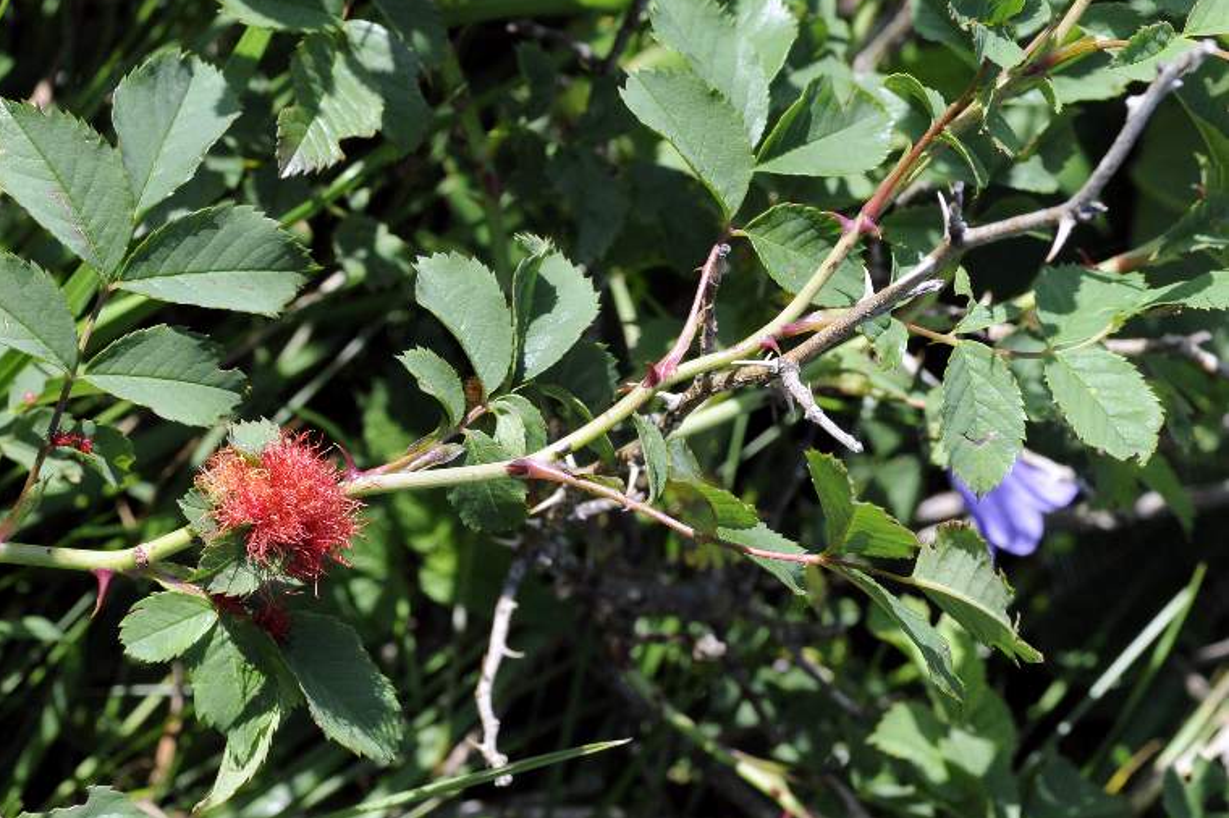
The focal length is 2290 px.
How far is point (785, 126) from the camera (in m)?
0.318
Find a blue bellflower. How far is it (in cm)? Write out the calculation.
Pixel: (1019, 501)
Opposite edges: (980, 529), (1071, 469)
Span in pixels = sqrt((1071 - 980)**2 + (529 - 469)**2) = 109 px
Physical span ~ 1.9 cm
Distance = focal length * physical span / span in pixels = 2290 * 1.9 / 109 = 39.9 cm
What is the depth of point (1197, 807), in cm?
39.1
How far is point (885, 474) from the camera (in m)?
0.433
